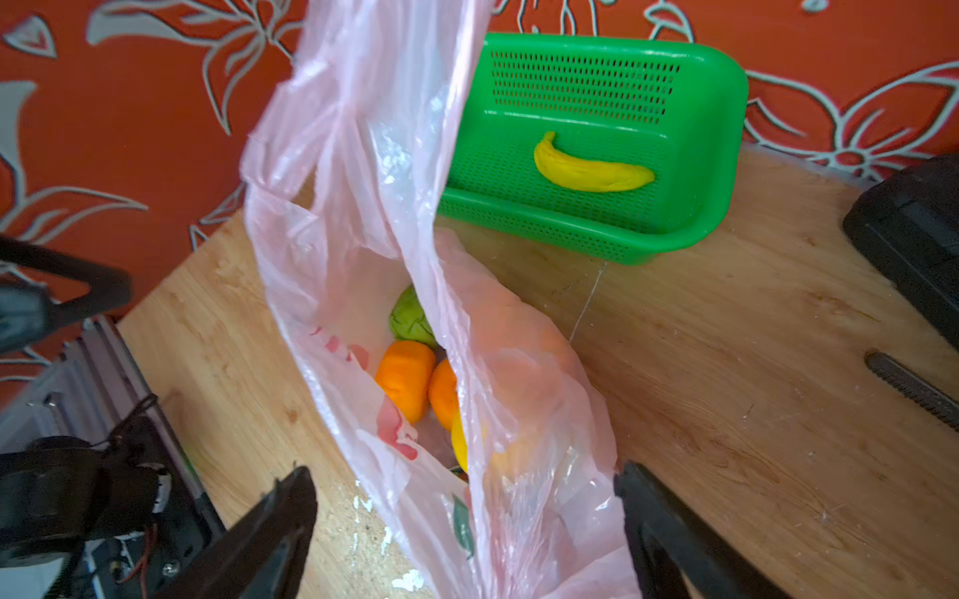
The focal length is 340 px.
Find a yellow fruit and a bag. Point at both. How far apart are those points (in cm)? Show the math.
Yellow fruit: at (574, 173), depth ≈ 41.9 cm
Bag: at (361, 119), depth ≈ 14.4 cm
Difference in the image plane ≈ 19.1 cm
Depth difference = 41.9 - 14.4 = 27.5 cm
Straight-line distance = sqrt(difference in the image plane^2 + depth difference^2) = sqrt(19.1^2 + 27.5^2) = 33.5 cm
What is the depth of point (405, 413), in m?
0.32
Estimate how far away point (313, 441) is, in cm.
38.0
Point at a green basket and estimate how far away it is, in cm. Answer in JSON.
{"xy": [634, 101], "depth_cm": 43.6}
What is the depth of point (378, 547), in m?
0.32
